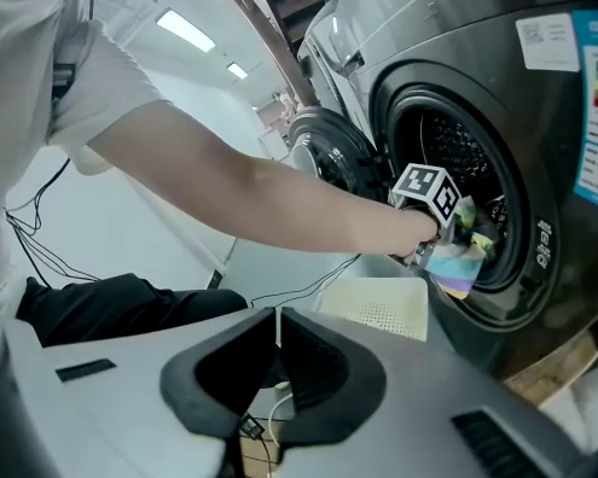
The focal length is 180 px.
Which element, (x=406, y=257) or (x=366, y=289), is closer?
(x=406, y=257)

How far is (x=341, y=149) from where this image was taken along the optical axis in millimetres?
511

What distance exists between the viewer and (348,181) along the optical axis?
57.7 centimetres

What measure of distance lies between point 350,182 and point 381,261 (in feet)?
1.492

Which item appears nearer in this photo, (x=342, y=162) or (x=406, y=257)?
(x=406, y=257)

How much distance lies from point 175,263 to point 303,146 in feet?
3.566

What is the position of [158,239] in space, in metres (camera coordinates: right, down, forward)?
(-0.908, 0.021, 0.989)

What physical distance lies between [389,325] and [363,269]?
389mm

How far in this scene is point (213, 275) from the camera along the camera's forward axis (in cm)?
133.5

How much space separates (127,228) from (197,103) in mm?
2270

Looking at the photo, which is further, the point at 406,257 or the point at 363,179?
the point at 363,179

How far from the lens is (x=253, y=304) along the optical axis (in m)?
1.034

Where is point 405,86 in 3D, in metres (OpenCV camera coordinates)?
(0.170, -0.227, 0.205)

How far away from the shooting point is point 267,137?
12.807 feet

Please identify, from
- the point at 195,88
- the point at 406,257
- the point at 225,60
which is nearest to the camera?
the point at 406,257

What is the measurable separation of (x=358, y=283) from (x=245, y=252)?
1.116 m

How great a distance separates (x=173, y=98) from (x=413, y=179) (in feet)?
8.489

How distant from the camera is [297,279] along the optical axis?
3.405 ft

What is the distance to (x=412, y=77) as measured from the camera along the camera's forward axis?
0.174m

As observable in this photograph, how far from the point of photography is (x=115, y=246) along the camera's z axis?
27.50 inches

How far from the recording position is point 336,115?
1.504ft

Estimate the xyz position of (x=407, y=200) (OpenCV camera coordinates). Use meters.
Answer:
(0.178, -0.059, 0.272)

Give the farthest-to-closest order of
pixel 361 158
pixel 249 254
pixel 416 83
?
pixel 249 254, pixel 361 158, pixel 416 83
